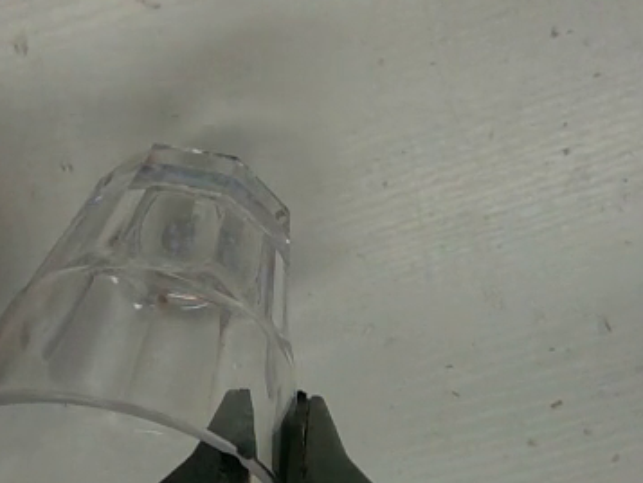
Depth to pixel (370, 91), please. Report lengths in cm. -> roughly 19.0 centimetres
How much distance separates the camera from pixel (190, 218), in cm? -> roughly 14.8 centimetres
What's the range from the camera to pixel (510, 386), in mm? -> roughly 221 millimetres
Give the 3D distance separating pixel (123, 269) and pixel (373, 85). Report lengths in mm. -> roughly 91 millimetres
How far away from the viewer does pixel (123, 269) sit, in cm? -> roughly 12.9 centimetres
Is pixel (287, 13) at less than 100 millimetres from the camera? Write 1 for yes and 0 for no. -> 0
